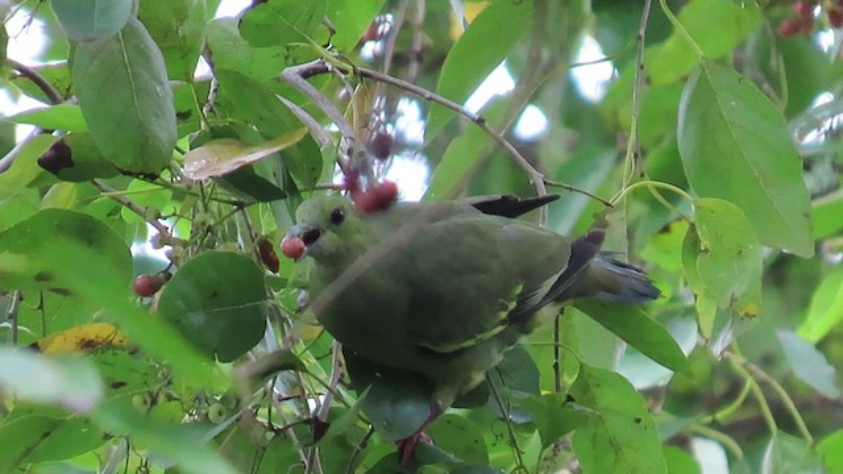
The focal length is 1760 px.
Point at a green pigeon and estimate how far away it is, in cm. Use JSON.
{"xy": [445, 285], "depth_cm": 131.2}
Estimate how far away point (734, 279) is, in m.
1.108
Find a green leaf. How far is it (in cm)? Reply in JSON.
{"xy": [744, 156], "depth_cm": 114.1}
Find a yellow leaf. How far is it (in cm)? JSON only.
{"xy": [233, 154], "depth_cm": 98.2}
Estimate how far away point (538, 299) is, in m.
1.322
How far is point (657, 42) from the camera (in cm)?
127.4
